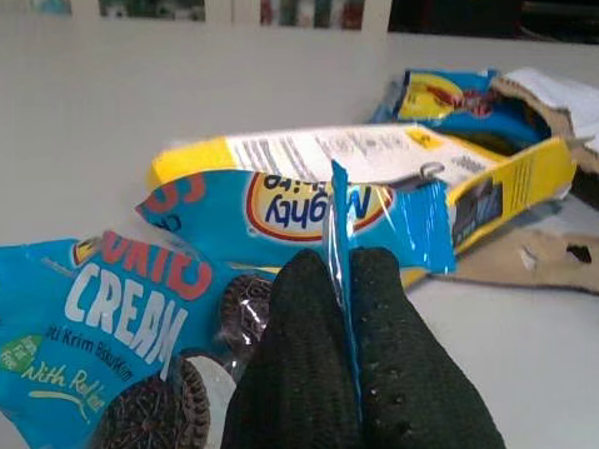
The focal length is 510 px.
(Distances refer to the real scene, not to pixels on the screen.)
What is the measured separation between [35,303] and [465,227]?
173 mm

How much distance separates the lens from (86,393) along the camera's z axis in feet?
0.456

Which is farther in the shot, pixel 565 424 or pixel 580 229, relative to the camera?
pixel 580 229

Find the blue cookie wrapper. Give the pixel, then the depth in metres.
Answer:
(104, 353), 0.147 metres

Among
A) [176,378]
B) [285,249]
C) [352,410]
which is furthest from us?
[285,249]

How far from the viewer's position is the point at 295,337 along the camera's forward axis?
70 mm

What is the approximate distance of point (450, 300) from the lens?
0.218 meters

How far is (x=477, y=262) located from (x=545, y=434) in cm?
8.7

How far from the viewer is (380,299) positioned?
0.249 ft

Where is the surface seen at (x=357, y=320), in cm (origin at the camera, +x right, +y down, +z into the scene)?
(0.8, 1.4, 7.3)

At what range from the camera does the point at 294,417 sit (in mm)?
59

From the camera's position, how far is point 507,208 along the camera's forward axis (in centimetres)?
24.6

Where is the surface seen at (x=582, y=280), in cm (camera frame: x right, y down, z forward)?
(13.0, 2.6, 23.4)

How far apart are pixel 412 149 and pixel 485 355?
129 mm

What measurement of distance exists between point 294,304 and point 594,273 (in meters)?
0.214

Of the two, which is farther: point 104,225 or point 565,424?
point 104,225

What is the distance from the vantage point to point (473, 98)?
359 millimetres

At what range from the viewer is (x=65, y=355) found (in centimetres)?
14.5
